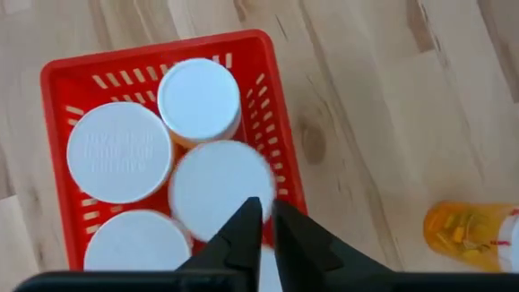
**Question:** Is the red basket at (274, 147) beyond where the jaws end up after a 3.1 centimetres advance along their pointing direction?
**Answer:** Yes.

